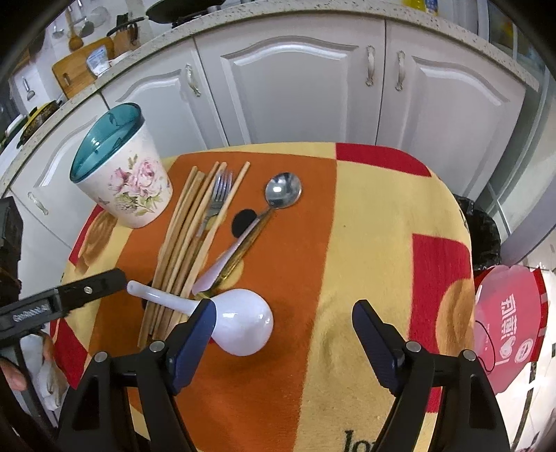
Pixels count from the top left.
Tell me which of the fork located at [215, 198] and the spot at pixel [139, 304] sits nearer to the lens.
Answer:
the spot at pixel [139, 304]
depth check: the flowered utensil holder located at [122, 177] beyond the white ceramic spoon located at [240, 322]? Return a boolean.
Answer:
true
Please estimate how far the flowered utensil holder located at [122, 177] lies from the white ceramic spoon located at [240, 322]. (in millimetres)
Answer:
194 millimetres
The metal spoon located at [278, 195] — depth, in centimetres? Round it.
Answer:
22 centimetres
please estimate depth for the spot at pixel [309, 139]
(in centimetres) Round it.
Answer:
55 centimetres
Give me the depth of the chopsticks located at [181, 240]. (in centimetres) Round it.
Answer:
22 centimetres
